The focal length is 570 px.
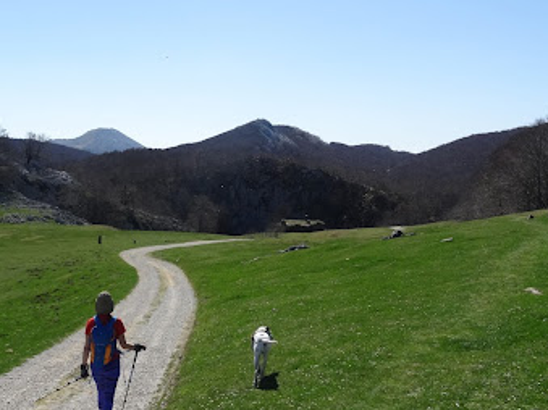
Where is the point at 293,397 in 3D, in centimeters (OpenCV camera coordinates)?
(64, 626, 1878)

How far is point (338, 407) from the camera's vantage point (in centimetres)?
1700

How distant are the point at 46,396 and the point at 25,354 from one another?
373 inches

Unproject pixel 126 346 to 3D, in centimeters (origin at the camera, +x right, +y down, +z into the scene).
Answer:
(-420, 403, 1652)

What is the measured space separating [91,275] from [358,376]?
5042 centimetres

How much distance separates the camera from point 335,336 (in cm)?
2609

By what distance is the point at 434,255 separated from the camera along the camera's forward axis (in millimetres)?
46066

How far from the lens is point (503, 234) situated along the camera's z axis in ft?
166

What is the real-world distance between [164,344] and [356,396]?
17.2 m

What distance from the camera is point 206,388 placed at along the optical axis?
857 inches

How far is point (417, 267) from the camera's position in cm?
4260

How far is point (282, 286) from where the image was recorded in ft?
147

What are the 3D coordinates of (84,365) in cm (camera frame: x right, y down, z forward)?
(-537, 456, 1649)

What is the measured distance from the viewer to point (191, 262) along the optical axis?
7734cm

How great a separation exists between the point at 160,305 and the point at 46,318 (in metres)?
8.52

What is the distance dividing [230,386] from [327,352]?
4469mm

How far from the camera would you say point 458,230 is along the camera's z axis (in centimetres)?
6257

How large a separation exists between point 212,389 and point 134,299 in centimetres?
2991

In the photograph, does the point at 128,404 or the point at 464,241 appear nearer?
the point at 128,404

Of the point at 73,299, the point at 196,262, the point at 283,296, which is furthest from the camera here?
the point at 196,262

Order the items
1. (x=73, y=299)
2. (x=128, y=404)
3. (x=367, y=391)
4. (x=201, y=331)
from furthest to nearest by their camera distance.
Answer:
1. (x=73, y=299)
2. (x=201, y=331)
3. (x=128, y=404)
4. (x=367, y=391)

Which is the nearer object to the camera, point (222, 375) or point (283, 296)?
point (222, 375)

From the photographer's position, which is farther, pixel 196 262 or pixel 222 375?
pixel 196 262
